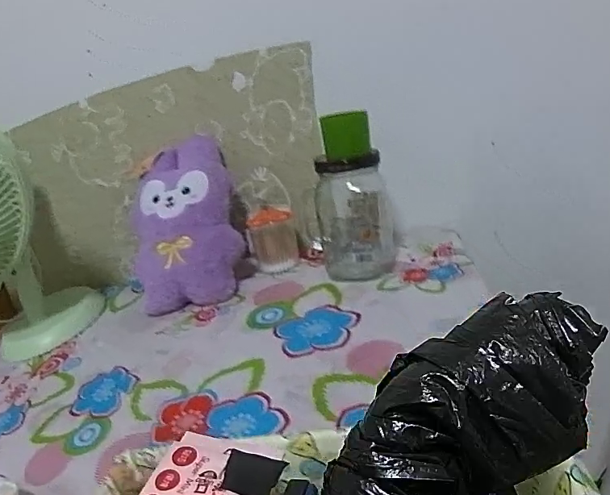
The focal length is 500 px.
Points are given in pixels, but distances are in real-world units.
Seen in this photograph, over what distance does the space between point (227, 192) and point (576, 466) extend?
0.526 m

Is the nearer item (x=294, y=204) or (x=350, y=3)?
(x=350, y=3)

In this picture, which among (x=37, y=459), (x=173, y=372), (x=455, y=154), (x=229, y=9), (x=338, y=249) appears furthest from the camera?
(x=455, y=154)

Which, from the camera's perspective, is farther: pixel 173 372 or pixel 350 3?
pixel 350 3

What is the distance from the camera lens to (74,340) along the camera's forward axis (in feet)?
1.918

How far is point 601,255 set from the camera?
2.228 ft

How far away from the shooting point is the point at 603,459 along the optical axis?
814 mm

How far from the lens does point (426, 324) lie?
448 mm

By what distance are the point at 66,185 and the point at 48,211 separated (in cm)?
5.4

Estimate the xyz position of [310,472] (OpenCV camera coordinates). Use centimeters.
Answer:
(0.0, 9.2, 19.2)

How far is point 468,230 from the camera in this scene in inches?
26.93

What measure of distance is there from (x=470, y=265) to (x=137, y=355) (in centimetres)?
38.6

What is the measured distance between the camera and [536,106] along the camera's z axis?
61.5 centimetres

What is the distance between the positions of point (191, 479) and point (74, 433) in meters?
0.327

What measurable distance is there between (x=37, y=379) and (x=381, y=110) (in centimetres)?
53.6

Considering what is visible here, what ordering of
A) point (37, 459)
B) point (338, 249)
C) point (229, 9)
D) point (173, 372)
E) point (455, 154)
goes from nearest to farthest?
point (37, 459) < point (173, 372) < point (338, 249) < point (229, 9) < point (455, 154)

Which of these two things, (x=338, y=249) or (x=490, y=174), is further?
(x=490, y=174)

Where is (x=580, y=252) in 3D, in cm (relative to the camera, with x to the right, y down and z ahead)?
(41.6, -0.8, 68.1)

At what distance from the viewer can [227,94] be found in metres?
0.642

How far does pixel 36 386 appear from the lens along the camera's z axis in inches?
19.46

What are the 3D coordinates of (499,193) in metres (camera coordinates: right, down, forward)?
(0.267, -0.085, 0.661)

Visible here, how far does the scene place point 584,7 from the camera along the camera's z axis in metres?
0.556

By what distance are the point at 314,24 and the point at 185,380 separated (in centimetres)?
45.7
